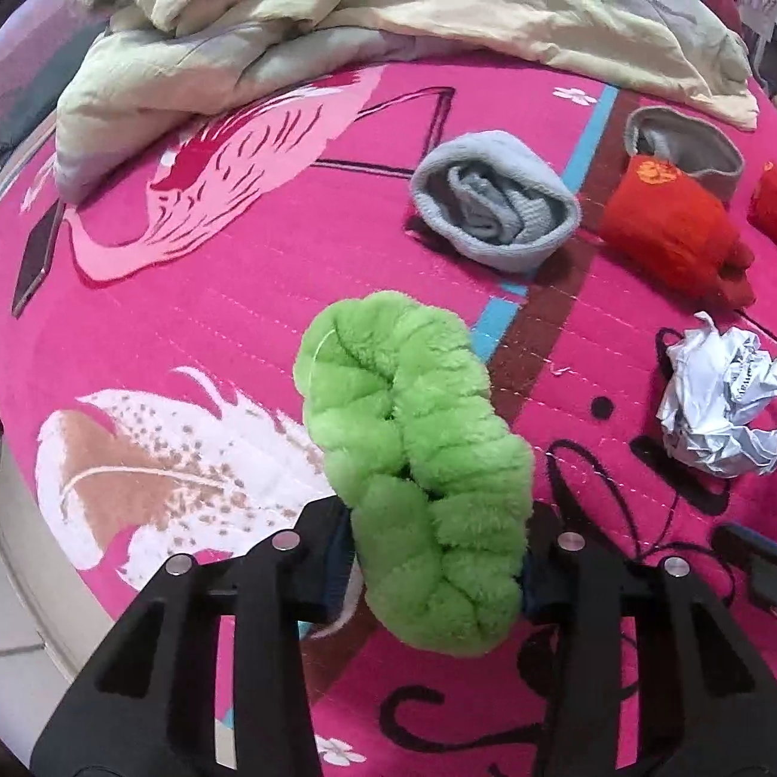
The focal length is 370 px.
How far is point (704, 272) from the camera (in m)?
0.117
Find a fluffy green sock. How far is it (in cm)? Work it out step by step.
Location: (433, 476)
Endpoints: (343, 500), (521, 438)
Size in pixels = √((521 − 343)² + (500 − 438)²) = 188 px
Real size ≈ 4.4 cm
Distance = focal length × real size / size in pixels = 370 × 4.4 / 188 = 8.7 cm
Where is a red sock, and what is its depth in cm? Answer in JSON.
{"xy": [675, 230], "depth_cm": 11.9}
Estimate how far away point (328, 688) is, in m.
0.109
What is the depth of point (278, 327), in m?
0.154
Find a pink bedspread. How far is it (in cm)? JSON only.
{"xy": [151, 406], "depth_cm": 14.6}
